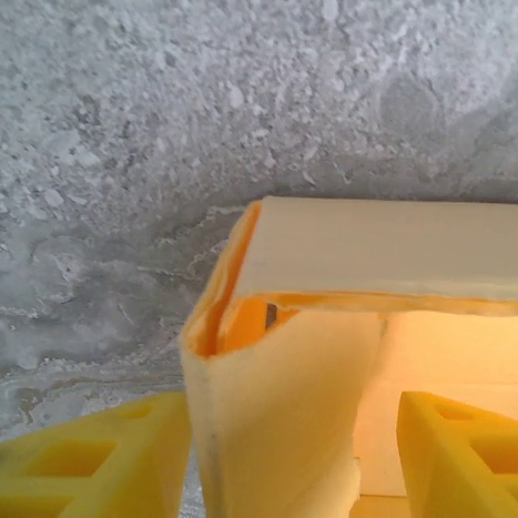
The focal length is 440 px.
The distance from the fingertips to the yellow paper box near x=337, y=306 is 4.7 cm.
